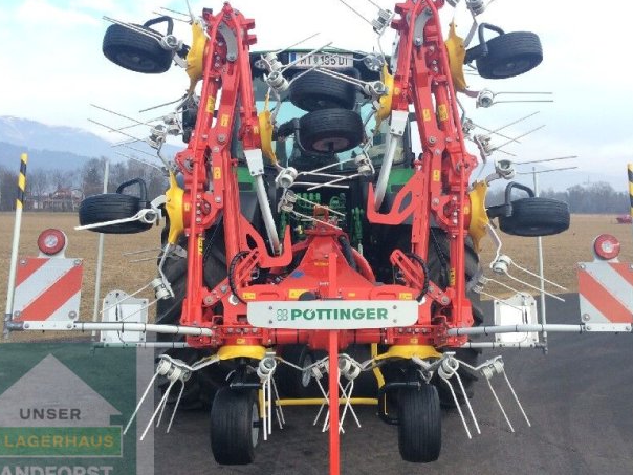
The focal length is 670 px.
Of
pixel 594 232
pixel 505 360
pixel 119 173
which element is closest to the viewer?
pixel 505 360

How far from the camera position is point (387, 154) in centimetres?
436

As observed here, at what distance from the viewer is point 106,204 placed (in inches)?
158

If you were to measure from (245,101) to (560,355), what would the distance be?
4.92 metres

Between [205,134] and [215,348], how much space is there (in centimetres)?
129

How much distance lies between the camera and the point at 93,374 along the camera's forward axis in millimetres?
6221

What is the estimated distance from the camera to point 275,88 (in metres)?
4.16

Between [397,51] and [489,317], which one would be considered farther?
[489,317]

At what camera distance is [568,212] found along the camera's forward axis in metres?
4.24

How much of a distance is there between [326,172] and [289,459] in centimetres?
214

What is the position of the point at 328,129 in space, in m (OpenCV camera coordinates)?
(0.07, -0.65, 3.98)

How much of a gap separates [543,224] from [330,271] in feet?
4.62

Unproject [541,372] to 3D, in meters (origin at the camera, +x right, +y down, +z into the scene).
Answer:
(2.24, 1.34, 6.59)

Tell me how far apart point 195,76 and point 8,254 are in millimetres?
16879

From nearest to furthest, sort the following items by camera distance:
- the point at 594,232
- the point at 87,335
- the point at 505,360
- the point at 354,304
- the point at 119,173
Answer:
1. the point at 354,304
2. the point at 505,360
3. the point at 87,335
4. the point at 119,173
5. the point at 594,232

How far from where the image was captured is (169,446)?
14.7ft

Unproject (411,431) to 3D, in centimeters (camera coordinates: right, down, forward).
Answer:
(49, 100, 345)

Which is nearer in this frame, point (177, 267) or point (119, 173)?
point (177, 267)

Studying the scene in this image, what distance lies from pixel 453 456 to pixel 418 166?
186 centimetres

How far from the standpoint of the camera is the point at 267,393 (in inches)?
155

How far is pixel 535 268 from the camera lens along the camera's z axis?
54.5 ft

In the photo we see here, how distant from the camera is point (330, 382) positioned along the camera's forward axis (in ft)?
10.8
